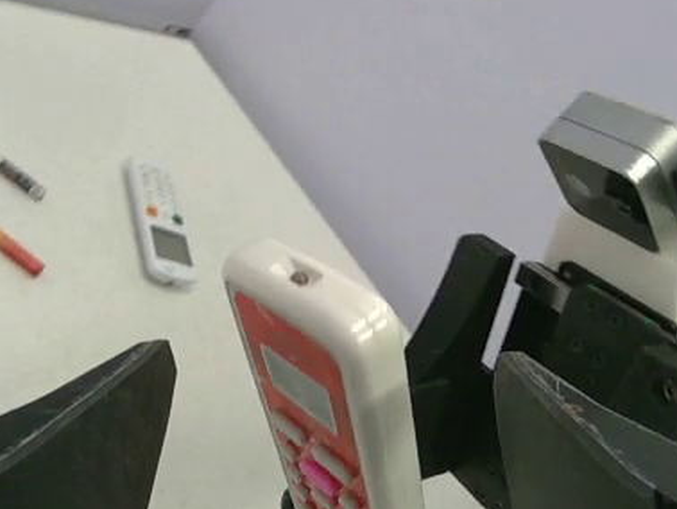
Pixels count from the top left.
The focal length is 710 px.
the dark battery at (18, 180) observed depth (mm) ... 546
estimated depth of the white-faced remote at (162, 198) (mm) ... 633
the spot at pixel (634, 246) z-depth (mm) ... 227
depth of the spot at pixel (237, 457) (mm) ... 523
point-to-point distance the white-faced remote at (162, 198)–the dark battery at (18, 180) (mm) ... 124
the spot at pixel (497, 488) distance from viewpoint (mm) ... 265
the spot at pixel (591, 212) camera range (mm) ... 232
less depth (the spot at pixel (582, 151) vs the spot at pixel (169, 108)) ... spot at pixel (582, 151)
